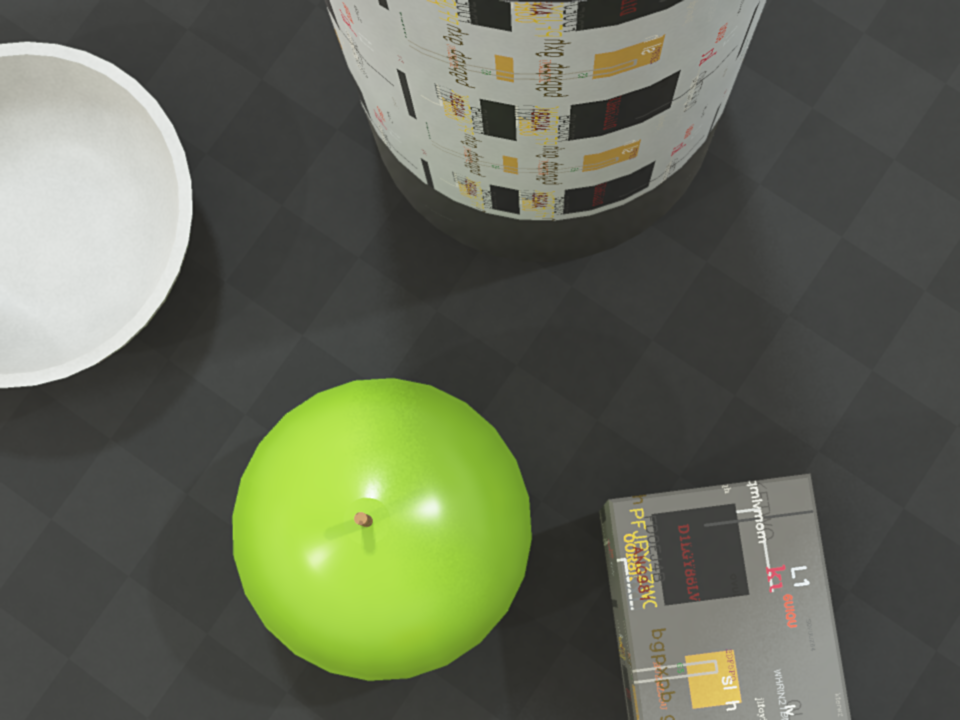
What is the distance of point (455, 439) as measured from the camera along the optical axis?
0.29 m

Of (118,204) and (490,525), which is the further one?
(118,204)

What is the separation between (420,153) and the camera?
0.939 ft

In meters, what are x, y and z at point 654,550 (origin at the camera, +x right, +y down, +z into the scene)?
(0.036, 0.040, 0.290)

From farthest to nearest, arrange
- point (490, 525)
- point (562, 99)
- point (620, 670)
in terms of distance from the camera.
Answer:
1. point (620, 670)
2. point (490, 525)
3. point (562, 99)

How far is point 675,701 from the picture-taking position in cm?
28.5

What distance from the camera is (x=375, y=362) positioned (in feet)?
1.13

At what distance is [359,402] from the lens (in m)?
0.29

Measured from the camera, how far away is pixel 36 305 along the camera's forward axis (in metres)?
0.34

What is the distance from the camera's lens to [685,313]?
34.3cm

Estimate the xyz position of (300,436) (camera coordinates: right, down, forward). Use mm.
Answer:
(-37, 16, 288)

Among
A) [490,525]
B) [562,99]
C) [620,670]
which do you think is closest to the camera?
[562,99]

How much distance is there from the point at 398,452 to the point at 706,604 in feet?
0.23

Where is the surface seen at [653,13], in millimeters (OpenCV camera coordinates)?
(25, -50, 203)

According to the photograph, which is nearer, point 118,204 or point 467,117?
point 467,117

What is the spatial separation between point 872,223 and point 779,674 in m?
0.12

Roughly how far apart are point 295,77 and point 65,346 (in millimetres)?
89

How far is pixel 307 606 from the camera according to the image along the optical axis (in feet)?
0.92

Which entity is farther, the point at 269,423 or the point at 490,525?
the point at 269,423

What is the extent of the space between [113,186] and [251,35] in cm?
5.3

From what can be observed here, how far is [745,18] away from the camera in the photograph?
0.24 meters

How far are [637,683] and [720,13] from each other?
0.14 m

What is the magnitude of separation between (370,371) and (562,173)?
0.301 ft
